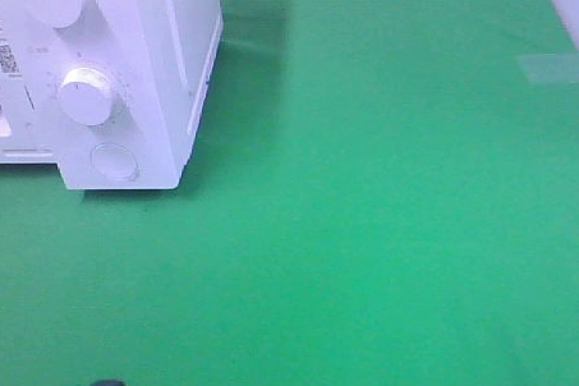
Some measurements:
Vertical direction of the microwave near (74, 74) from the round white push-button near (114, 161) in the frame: up
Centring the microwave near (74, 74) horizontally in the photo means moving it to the right.
